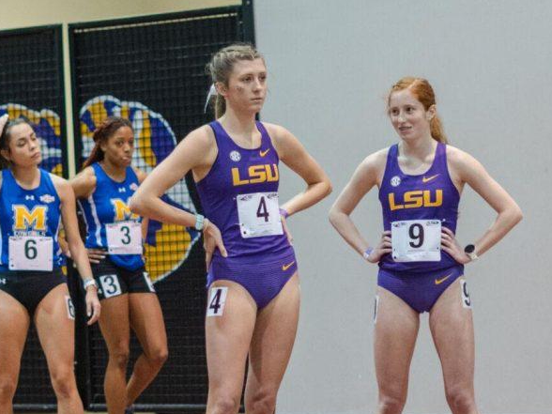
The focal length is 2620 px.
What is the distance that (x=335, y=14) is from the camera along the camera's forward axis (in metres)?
16.4

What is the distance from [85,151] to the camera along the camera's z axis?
1784 cm

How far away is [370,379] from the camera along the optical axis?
1625cm

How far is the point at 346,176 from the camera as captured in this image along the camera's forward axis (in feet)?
53.3

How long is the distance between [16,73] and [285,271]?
9.50 m

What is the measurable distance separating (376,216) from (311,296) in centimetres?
76

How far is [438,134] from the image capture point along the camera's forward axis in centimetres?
1057

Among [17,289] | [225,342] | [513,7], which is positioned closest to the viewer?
[225,342]

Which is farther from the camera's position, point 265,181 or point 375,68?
point 375,68

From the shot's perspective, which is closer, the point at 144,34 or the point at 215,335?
the point at 215,335

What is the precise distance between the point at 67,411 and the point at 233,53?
3803 millimetres

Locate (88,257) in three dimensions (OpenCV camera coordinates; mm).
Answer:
(-1012, 274, 14150)

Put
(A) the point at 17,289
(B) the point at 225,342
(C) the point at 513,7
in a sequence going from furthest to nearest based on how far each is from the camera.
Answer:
(C) the point at 513,7
(A) the point at 17,289
(B) the point at 225,342

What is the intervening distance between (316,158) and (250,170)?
7290mm

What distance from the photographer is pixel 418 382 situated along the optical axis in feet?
52.7

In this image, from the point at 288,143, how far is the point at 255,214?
0.56m

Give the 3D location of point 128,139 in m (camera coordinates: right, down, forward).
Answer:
(-0.81, -0.37, 14.36)

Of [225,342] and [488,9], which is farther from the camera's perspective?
[488,9]

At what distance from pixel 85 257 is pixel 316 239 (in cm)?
381

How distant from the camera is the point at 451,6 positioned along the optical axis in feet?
51.7

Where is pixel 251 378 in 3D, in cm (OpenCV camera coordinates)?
(-9, 60, 915)

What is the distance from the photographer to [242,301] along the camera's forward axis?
29.3ft

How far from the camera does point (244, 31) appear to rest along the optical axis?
55.2 feet
